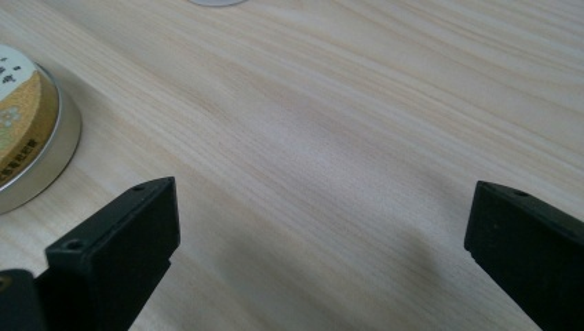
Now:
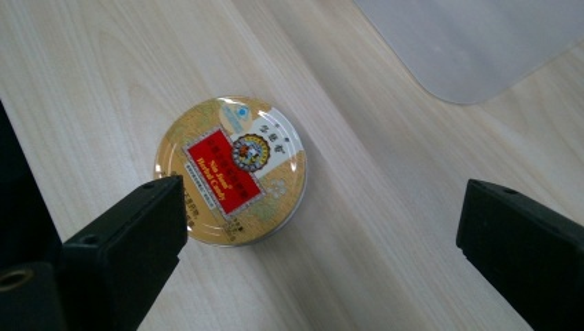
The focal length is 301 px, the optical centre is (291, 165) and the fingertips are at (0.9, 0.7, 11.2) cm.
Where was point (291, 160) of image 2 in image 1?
[24, 85]
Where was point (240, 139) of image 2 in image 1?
out of view
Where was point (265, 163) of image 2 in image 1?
out of view
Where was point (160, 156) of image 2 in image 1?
out of view
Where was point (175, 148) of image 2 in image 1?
out of view
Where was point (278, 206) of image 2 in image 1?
[12, 132]
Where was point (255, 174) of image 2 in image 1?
out of view
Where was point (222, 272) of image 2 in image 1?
out of view
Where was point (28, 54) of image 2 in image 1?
out of view
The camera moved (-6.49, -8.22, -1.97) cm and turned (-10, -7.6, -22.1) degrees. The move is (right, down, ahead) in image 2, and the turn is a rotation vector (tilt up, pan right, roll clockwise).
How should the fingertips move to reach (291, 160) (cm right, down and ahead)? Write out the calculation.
In image 1: (24, 85)
Lens distortion: small
With the camera's turn undone = (24, 85) rotated by (10, 7.6, 22.1) degrees = (125, -52)
Disparity in y = -52 − 160 = -212 px
Pixels from centre = -52 − 165 = -217 px
Depth = (focal length × move down − pixels from centre × move ahead) / disparity = (301 × (-8.22) − (-217) × (-1.97)) / (-212) = (-2474.22 − 427.49) / (-212) = -2901.71 / (-212) = 13.7 cm
Right of the camera = (x − centre x) × depth / focal length = (291 − 291) × 13.7 / 301 = 0.0 cm
Down from the camera = (y − centre y) × depth / focal length = (160 − 165) × 13.7 / 301 = -0.2 cm
Offset = (right, down, depth) − fingertips = (0.0, -0.2, 13.7) − (0.9, 0.7, 11.2) = (-0.9, -0.9, 2.5) cm
Between the fingers? no
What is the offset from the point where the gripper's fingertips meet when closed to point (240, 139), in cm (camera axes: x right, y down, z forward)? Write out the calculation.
In image 1: out of view, so can't triangulate
Depth by eye ≈ 13.9 cm
Right of the camera = (x − centre x) × depth / focal length = (240 − 291) × 13.9 / 301 = -2.4 cm
Down from the camera = (y − centre y) × depth / focal length = (139 − 165) × 13.9 / 301 = -1.2 cm
Offset = (right, down, depth) − fingertips = (-2.4, -1.2, 13.9) − (0.9, 0.7, 11.2) = (-3.3, -1.9, 2.7) cm
Between the fingers? no
